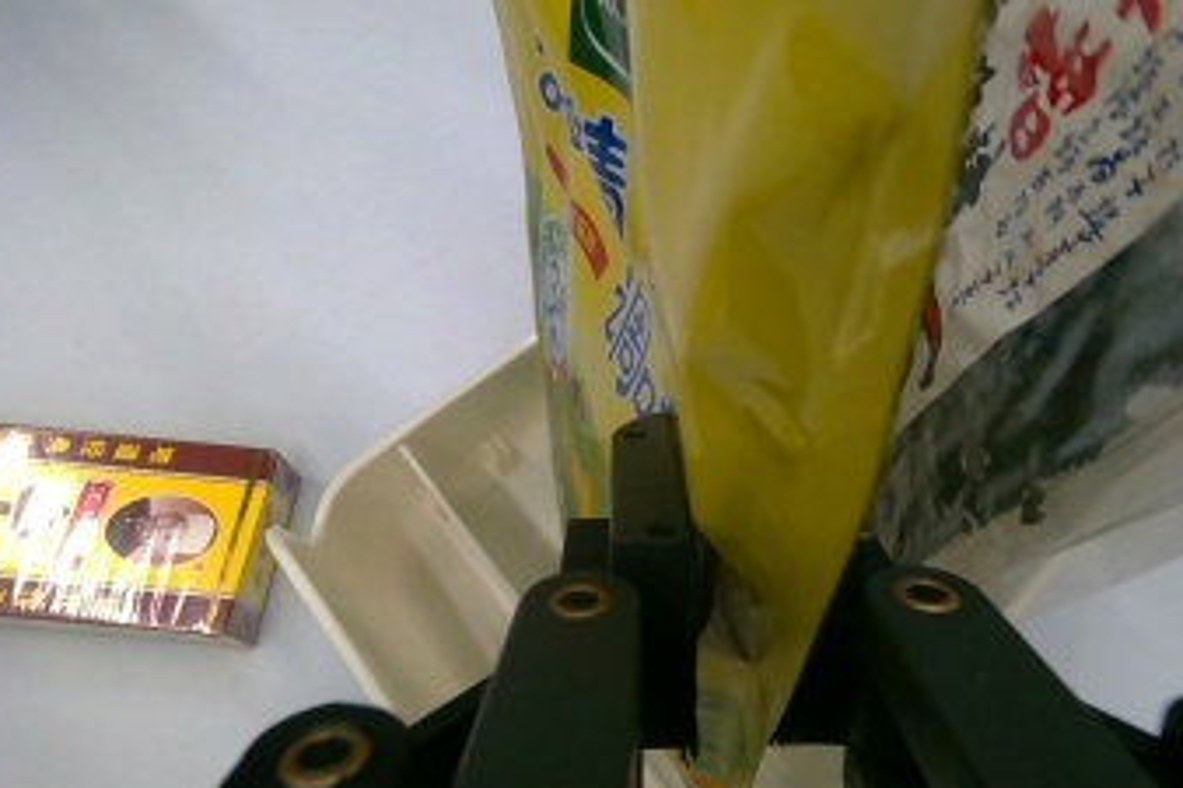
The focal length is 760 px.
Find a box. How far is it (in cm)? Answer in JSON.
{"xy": [71, 527], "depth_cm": 22.9}
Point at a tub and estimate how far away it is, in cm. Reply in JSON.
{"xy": [425, 527], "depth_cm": 24.3}
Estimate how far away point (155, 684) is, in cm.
23.4
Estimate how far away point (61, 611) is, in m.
0.218
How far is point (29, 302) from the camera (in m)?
0.285
